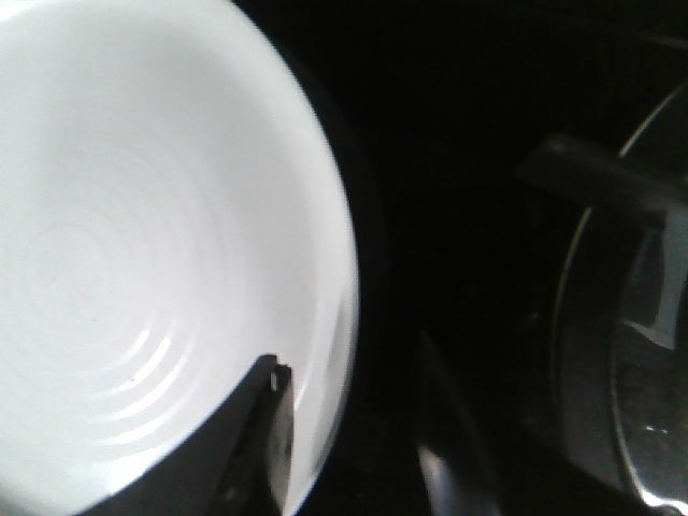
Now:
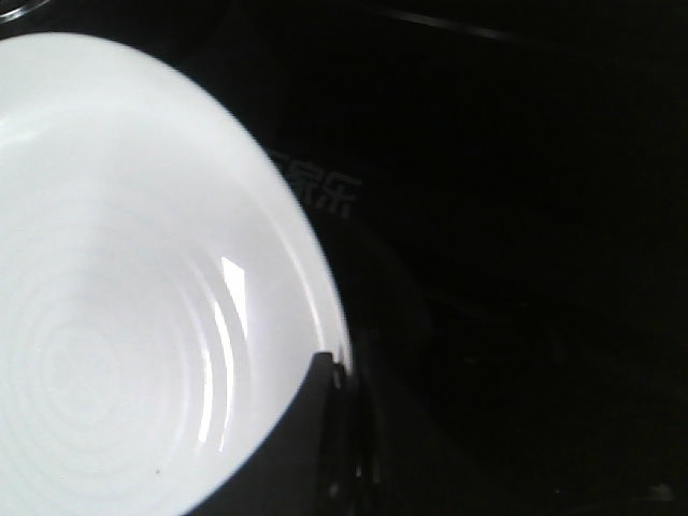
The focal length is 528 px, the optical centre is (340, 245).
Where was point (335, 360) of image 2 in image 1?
on the gripper
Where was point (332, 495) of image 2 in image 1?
on the gripper
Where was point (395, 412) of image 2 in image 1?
on the gripper
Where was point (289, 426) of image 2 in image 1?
on the gripper
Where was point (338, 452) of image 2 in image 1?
on the gripper
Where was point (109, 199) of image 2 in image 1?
out of view
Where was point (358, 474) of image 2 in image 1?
on the gripper
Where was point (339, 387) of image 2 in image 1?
on the gripper
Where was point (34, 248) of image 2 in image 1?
out of view
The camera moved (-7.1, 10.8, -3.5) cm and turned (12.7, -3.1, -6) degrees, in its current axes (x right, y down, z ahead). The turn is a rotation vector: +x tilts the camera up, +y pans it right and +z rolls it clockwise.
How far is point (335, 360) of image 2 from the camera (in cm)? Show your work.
Match in image 1: it moves with the camera, so can't triangulate
Estimated depth ≈ 10.6 cm
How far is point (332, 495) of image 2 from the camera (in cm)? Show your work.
Match in image 1: it moves with the camera, so can't triangulate
Estimated depth ≈ 6.5 cm
